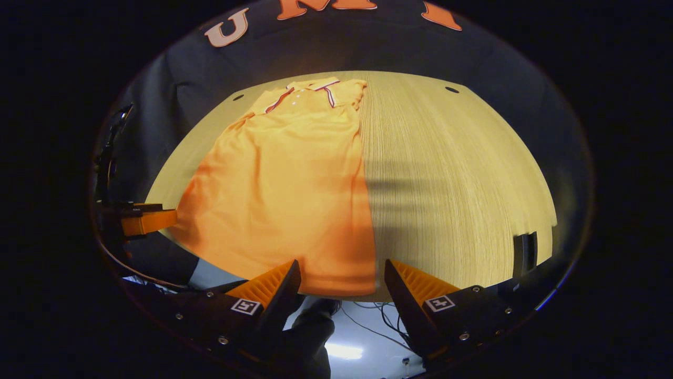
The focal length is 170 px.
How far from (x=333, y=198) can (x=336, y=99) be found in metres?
0.275

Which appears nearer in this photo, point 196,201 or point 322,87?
point 196,201

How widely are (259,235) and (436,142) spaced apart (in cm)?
28.1

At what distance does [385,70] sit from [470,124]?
45.3cm

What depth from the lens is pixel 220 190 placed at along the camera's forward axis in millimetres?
200

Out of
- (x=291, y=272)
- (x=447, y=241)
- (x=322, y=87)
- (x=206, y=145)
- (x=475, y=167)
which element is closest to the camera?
(x=291, y=272)

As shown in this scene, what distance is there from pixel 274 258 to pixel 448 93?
0.614 m

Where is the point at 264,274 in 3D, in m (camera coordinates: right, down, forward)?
(-0.057, 0.072, 0.111)

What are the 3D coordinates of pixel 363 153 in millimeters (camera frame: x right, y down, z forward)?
(35, -62, 220)

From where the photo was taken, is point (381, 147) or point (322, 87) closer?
point (381, 147)

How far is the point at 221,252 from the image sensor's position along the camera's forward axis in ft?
0.502

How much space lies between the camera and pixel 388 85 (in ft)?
1.241

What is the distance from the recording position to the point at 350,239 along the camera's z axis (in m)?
0.155

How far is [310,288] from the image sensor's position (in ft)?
0.438

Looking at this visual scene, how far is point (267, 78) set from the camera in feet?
1.772

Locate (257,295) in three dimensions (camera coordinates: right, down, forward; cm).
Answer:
(-5.2, 7.4, 8.2)

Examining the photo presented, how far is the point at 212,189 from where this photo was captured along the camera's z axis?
20.2 centimetres

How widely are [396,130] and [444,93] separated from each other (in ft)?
1.096

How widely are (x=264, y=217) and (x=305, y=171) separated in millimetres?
79

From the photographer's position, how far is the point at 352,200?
0.177 metres

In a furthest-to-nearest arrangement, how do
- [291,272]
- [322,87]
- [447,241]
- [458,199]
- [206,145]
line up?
[322,87], [206,145], [458,199], [447,241], [291,272]

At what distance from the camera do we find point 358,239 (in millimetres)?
155

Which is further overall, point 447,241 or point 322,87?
point 322,87
